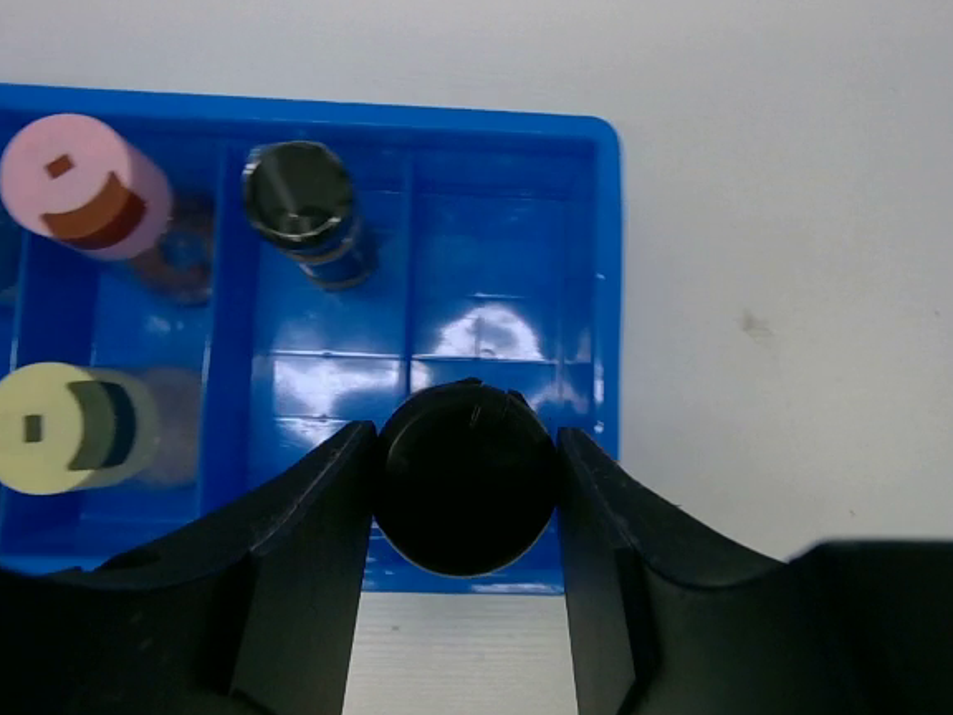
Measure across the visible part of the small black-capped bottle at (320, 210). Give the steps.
Real size ≈ 3.6 cm
Opposite edges: (261, 233), (354, 198)
Size in pixels = √((354 - 261)² + (233 - 198)²) = 99 px
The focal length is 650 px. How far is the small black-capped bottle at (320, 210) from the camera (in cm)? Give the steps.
Distance from the camera = focal length × real size / size in pixels = 650 × 3.6 / 99 = 23.6 cm
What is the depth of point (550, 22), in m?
0.363
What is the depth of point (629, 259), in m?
0.353
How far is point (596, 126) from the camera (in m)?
0.272
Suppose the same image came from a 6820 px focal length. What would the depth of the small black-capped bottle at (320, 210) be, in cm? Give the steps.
Distance from the camera = focal length × real size / size in pixels = 6820 × 3.6 / 99 = 248.0 cm
